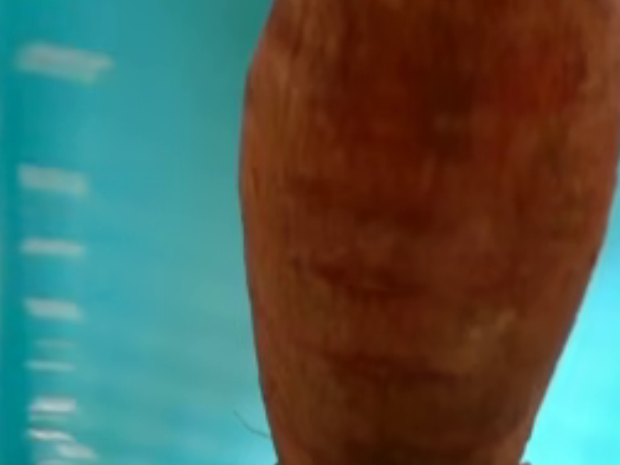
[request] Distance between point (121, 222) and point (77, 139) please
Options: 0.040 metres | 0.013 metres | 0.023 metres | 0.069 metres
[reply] 0.023 metres
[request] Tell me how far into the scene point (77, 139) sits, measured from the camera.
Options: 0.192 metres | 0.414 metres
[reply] 0.192 metres
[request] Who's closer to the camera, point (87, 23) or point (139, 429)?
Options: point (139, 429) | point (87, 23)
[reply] point (87, 23)
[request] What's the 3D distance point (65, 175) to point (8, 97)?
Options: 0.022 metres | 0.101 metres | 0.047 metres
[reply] 0.022 metres
